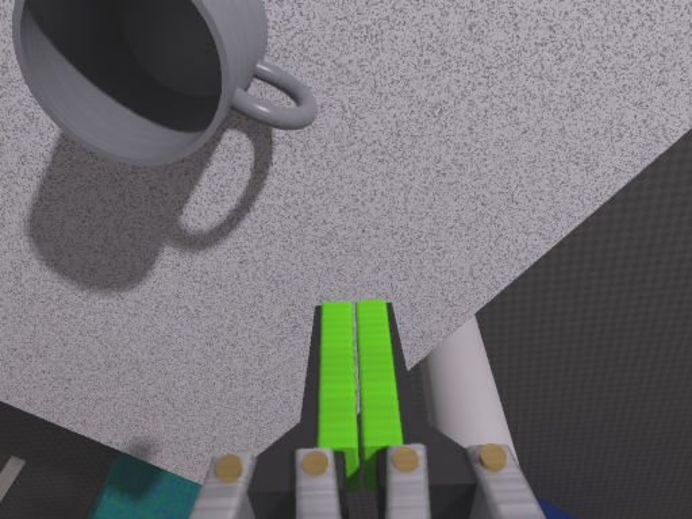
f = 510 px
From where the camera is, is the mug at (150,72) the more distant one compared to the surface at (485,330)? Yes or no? no
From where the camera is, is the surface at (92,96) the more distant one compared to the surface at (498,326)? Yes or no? no
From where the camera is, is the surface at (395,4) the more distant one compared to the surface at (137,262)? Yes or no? no
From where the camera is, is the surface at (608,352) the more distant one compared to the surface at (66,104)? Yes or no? yes
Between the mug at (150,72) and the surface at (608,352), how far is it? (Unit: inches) They're about 64.9 inches apart.
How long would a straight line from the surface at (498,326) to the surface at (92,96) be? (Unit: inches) It comes to 57.3 inches.
